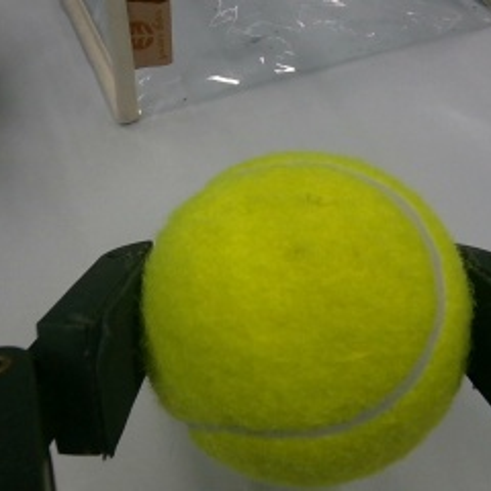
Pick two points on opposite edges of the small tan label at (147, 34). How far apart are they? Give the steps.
Real size ≈ 1.6 cm
Endpoints: (131, 34), (170, 34)
Size in the image = 170 − 131 = 39 px
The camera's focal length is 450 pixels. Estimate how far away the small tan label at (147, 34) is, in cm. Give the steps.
Depth = focal length × real size / size in the image = 450 × 1.6 / 39 = 18.5 cm
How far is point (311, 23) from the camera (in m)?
0.264
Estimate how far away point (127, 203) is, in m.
0.194
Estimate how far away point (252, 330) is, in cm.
7.2
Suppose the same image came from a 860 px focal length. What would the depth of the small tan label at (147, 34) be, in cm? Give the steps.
Depth = focal length × real size / size in the image = 860 × 1.6 / 39 = 35.3 cm
